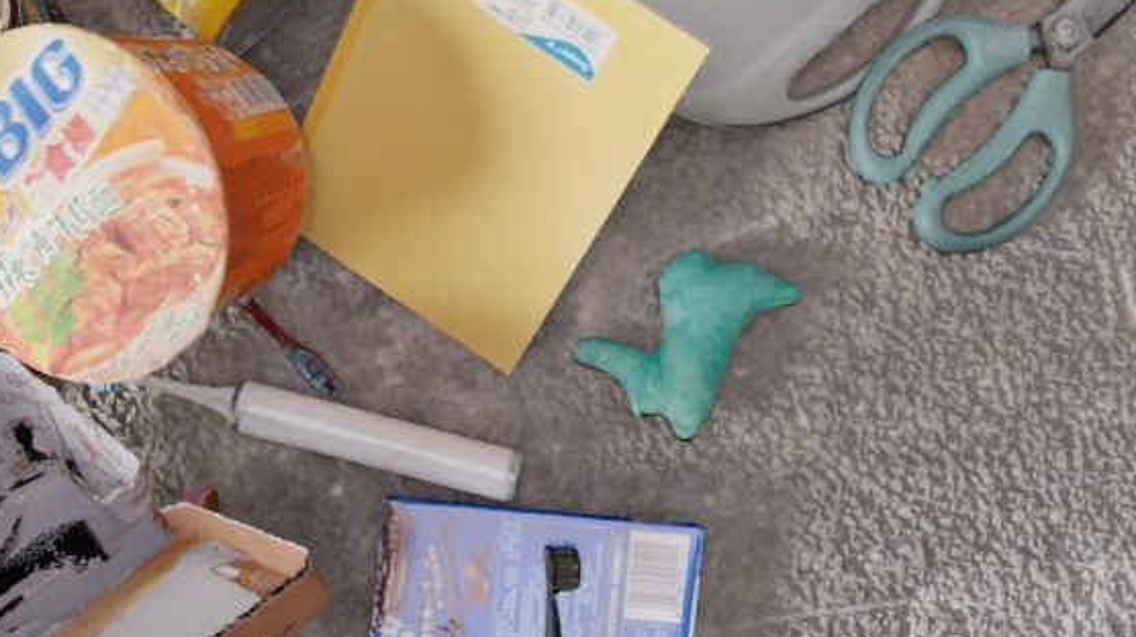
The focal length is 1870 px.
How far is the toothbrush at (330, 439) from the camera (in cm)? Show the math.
Edge pixels: (138, 379), (516, 478)
Actual size across the line of sight ≈ 19.0 cm
Size in pixels = sqrt((516 - 138)^2 + (478 - 379)^2) = 391 px
Distance from the camera = focal length * actual size / size in pixels = 1870 * 19.0 / 391 = 90.9 cm
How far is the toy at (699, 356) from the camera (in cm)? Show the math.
Edge pixels: (750, 262), (637, 413)
Actual size across the line of sight ≈ 9.1 cm
Size in pixels = sqrt((750 - 637)^2 + (413 - 262)^2) = 189 px
Distance from the camera = focal length * actual size / size in pixels = 1870 * 9.1 / 189 = 90.0 cm
